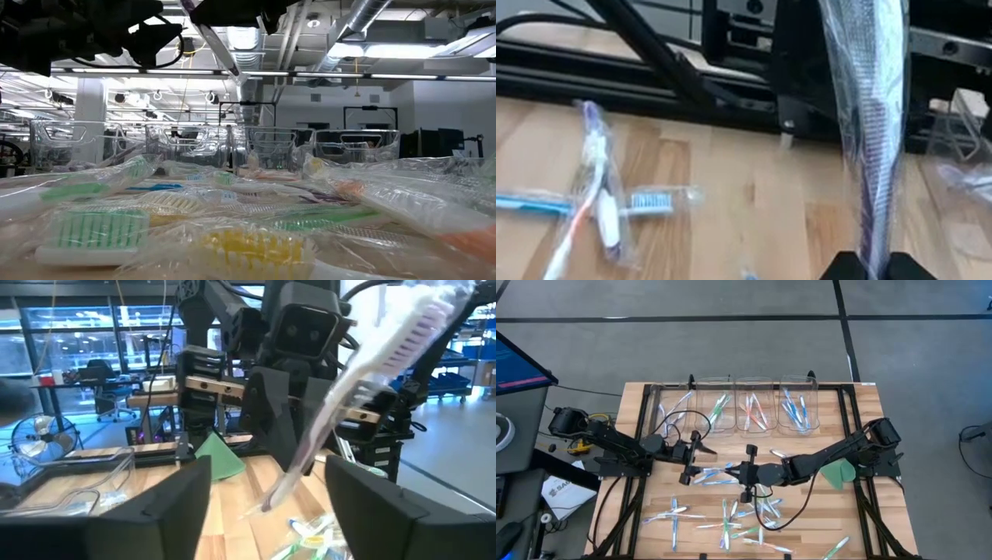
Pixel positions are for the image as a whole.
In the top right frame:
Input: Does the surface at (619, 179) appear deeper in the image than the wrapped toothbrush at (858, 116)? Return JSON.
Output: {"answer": true}
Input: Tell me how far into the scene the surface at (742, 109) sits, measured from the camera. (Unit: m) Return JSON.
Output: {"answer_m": 0.491}
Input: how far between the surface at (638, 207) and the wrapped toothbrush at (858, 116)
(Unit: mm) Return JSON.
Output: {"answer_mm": 308}
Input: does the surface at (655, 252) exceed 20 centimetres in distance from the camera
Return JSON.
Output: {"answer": true}
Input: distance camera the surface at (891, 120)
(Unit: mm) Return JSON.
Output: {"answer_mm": 92}
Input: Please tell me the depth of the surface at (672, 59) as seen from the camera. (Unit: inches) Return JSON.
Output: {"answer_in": 18.2}
